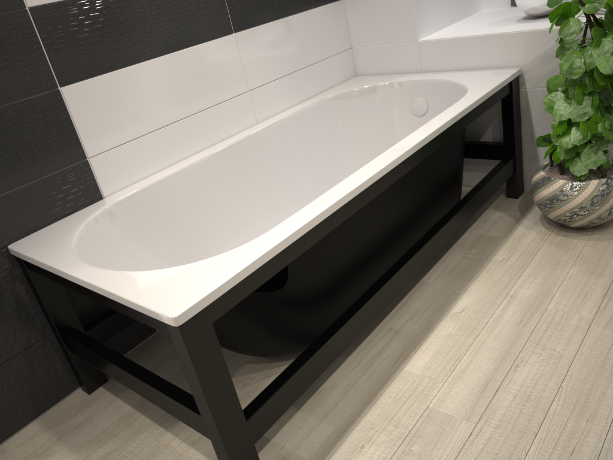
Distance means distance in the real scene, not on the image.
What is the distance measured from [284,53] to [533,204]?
1.52 meters

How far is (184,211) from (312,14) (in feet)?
4.47

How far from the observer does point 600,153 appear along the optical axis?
224 centimetres

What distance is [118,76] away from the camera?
211 cm

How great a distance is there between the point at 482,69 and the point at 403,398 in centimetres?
179

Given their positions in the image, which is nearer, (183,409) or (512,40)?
(183,409)

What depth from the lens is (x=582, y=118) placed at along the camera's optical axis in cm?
219

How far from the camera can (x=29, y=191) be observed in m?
1.91

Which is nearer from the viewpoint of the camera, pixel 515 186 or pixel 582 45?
pixel 582 45

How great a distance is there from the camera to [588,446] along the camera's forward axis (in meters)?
1.46

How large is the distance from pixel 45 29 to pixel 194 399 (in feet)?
4.53

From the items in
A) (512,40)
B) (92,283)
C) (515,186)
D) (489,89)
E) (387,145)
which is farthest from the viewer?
(387,145)

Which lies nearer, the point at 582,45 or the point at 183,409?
the point at 183,409

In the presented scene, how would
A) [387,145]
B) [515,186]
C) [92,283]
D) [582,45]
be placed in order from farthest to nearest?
[387,145] → [515,186] → [582,45] → [92,283]

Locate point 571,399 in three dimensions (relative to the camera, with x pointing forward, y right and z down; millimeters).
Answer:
(1608, 804, 567)

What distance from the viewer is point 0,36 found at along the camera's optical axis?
1780 mm

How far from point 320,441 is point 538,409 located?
0.67 metres

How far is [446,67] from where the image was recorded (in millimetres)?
2882

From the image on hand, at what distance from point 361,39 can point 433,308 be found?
68.3 inches

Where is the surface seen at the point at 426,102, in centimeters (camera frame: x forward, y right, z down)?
(286, 65, -59)

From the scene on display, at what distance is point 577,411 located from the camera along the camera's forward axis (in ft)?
5.14

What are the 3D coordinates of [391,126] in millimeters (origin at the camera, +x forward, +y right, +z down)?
(3027, 487, -490)

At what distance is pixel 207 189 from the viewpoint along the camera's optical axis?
2.39 metres
